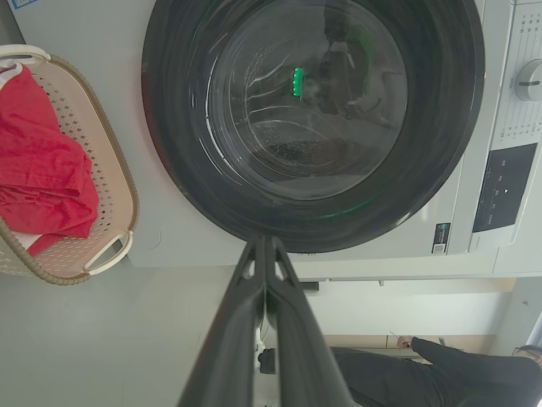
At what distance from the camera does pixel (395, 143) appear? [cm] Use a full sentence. From the lens, pixel (395, 143) is about 40.6 centimeters away.
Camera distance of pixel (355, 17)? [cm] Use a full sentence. The camera sees pixel (355, 17) at a depth of 36.8 centimeters.
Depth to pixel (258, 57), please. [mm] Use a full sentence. The depth of pixel (258, 57) is 420 millimeters.
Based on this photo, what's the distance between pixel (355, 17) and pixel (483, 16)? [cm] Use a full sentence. In the real scene, pixel (355, 17) and pixel (483, 16) are separated by 15.2 centimeters, point to point.
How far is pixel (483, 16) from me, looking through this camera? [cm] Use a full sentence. In camera coordinates, pixel (483, 16) has a depth of 31.8 centimeters.
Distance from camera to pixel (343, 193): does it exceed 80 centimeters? No
